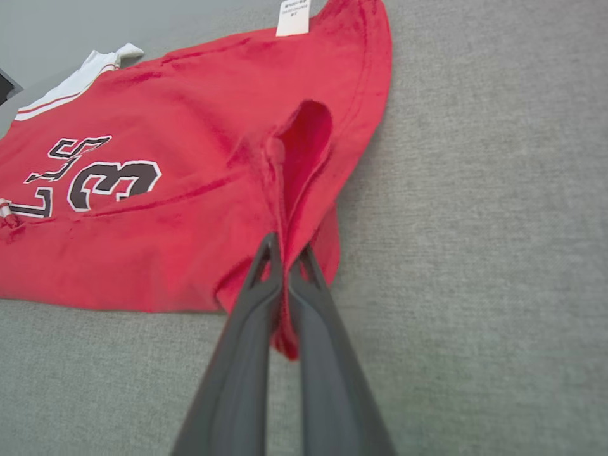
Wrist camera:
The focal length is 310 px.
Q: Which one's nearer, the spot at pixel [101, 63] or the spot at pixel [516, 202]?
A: The spot at pixel [516, 202].
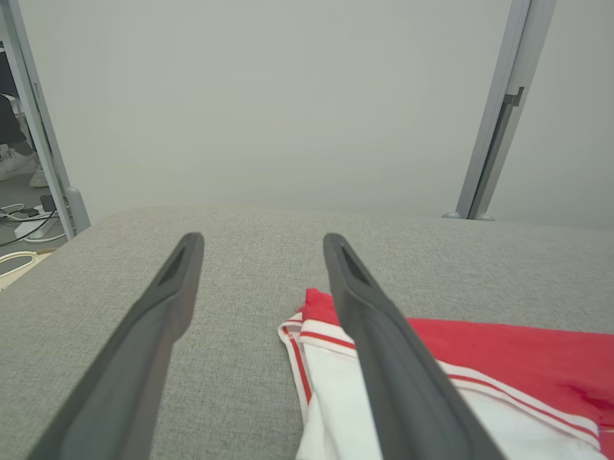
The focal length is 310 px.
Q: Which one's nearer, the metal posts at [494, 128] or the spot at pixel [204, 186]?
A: The metal posts at [494, 128].
